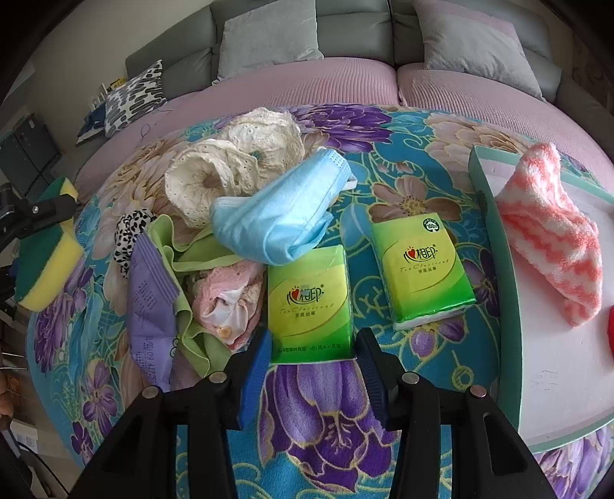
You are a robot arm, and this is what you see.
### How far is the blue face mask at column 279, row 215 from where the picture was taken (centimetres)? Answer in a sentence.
The estimated depth of the blue face mask at column 279, row 215 from the camera is 11.3 centimetres.

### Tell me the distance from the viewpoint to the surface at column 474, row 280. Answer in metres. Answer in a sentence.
The distance from the camera to the surface at column 474, row 280 is 0.126 metres.

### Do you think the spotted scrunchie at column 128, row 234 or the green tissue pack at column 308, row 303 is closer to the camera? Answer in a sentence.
Checking the spotted scrunchie at column 128, row 234 against the green tissue pack at column 308, row 303, the one with less depth is the green tissue pack.

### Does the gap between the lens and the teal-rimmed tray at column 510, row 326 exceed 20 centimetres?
No

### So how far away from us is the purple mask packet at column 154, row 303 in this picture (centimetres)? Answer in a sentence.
The distance from the camera to the purple mask packet at column 154, row 303 is 10.2 centimetres.

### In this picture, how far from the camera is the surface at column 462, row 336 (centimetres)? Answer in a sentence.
The distance between the lens and the surface at column 462, row 336 is 11.3 centimetres.

